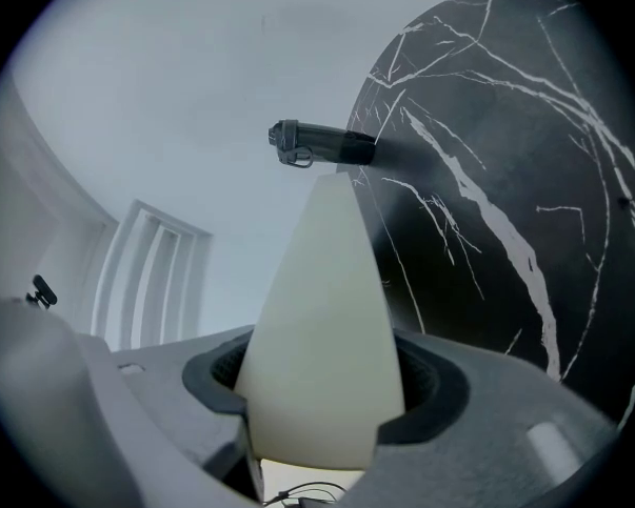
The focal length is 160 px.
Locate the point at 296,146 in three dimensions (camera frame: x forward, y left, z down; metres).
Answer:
(0.266, 0.040, -0.203)

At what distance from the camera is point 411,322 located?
0.679 ft

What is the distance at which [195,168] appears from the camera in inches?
26.74

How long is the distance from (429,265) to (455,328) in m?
0.083

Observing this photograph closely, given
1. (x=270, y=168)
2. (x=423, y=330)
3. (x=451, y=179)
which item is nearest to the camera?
(x=451, y=179)

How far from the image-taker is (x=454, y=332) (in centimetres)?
13.4

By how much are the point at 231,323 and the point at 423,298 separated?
1.283 m

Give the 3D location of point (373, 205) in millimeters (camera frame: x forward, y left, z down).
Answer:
(317, -117, -102)

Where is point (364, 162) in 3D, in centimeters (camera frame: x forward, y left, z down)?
(31.3, -10.4, -20.1)

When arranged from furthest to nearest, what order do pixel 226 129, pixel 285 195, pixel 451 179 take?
1. pixel 285 195
2. pixel 226 129
3. pixel 451 179

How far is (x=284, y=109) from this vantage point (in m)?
0.486

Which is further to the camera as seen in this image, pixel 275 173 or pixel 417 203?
pixel 275 173

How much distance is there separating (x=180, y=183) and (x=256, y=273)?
33.00 inches

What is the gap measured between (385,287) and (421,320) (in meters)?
0.097

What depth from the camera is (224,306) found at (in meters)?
1.112

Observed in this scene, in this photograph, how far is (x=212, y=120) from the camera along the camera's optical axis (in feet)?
1.560

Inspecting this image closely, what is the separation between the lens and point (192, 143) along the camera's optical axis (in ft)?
1.793

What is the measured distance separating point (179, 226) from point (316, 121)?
4.637ft

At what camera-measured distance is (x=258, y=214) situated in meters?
1.089

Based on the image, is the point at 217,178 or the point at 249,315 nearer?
the point at 217,178

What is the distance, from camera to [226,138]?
56.4cm

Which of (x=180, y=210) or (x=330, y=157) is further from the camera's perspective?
(x=180, y=210)

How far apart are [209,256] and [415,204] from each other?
1.512 meters
